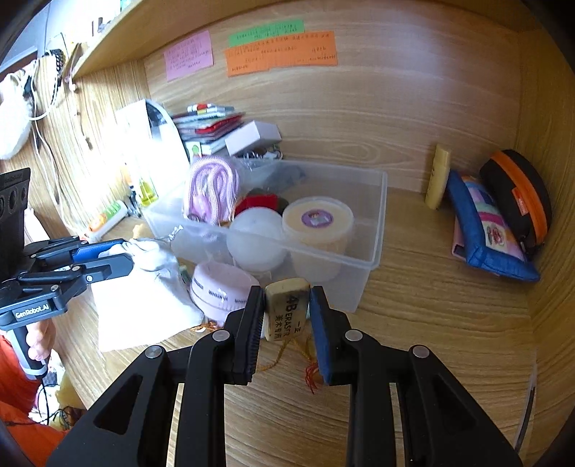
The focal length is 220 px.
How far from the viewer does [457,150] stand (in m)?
0.272

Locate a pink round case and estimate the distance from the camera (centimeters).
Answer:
(223, 291), 16.6 centimeters

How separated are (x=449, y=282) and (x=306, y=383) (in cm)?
18.9

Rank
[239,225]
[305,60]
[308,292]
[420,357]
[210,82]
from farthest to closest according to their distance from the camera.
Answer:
[210,82], [305,60], [239,225], [308,292], [420,357]

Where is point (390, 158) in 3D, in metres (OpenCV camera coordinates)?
(0.176, -0.130, 0.340)

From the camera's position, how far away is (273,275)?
20.8 centimetres

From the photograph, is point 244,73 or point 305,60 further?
point 244,73

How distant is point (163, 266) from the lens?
16.5cm

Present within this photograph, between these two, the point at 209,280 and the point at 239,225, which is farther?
the point at 239,225

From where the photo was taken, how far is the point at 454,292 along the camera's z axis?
19.0cm

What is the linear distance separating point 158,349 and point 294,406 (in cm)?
12.5

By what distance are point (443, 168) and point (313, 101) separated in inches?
9.29

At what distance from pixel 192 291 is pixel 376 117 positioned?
1.158 feet

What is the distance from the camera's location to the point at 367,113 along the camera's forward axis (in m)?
0.310

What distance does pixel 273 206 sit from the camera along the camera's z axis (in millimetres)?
267

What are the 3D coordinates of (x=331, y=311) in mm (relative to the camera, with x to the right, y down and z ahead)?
(20, 36, 97)

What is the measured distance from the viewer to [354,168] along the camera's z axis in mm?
267

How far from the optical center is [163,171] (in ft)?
1.293
